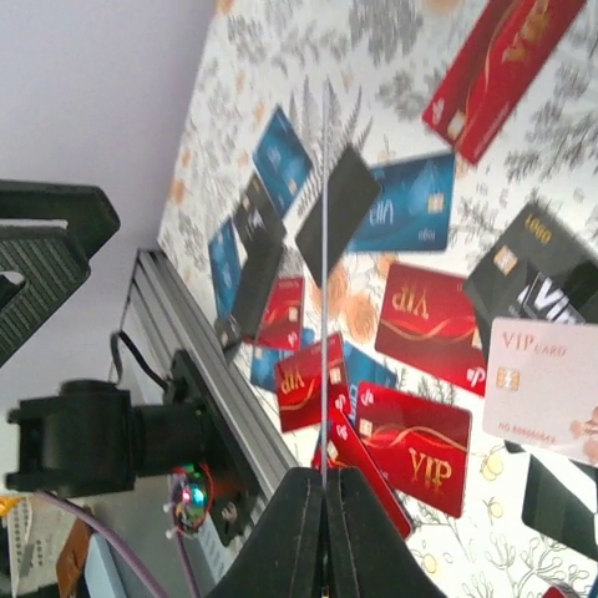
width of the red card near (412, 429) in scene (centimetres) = 5.3
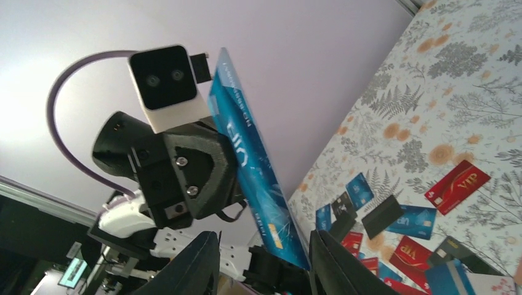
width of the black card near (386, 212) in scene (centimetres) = 4.3
